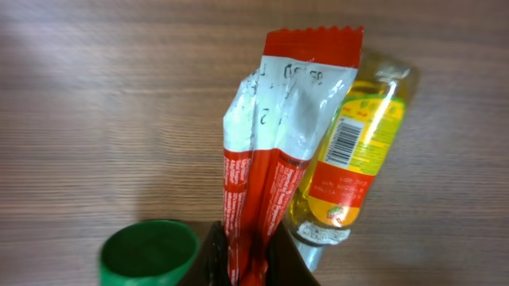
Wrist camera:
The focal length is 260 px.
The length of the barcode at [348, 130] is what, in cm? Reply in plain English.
I'd put the barcode at [348, 130] at 3.0 centimeters.
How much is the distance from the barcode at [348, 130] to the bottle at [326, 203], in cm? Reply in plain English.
Looks like 5.2 centimeters.
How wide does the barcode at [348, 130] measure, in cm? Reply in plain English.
Around 1.6 centimeters across.
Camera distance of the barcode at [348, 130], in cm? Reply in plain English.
Its depth is about 16.3 centimeters.
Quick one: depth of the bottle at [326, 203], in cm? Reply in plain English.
Around 17.5 centimeters.
